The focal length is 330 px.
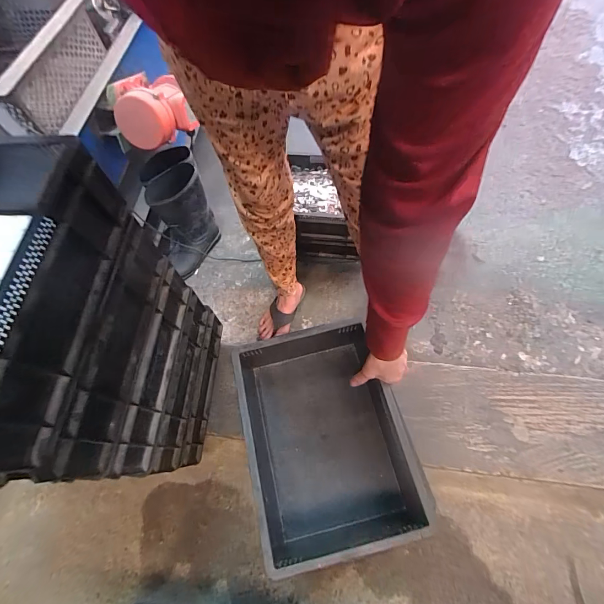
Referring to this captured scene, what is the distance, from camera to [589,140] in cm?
124.4

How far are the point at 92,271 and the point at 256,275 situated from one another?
0.747 meters

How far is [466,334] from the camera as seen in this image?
0.989 m

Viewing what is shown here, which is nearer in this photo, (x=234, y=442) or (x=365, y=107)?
(x=365, y=107)

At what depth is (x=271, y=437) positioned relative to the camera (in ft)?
2.032

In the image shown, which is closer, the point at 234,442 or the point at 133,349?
the point at 133,349

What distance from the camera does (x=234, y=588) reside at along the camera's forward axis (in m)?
0.670

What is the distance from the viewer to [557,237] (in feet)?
3.551

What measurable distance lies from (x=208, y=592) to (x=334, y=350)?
1.802 feet

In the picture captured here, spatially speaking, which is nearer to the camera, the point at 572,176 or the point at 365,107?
the point at 365,107

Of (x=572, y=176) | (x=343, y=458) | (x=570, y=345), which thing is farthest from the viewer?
(x=572, y=176)

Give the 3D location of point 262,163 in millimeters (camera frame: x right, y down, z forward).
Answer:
(-75, -259, 618)

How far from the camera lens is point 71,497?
0.767 meters

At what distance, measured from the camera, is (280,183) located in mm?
686

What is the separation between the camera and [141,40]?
92.3 cm

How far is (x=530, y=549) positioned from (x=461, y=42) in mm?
892

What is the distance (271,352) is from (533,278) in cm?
88.9

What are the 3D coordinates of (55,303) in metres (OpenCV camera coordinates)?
(-0.255, 0.001, 0.340)

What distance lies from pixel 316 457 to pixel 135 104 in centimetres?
91.5

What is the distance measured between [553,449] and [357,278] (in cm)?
65.1

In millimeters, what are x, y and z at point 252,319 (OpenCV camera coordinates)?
(-162, 57, 1069)

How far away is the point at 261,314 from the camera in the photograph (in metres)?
1.076

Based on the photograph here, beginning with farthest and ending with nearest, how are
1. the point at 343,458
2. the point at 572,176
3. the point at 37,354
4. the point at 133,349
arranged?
the point at 572,176, the point at 343,458, the point at 133,349, the point at 37,354
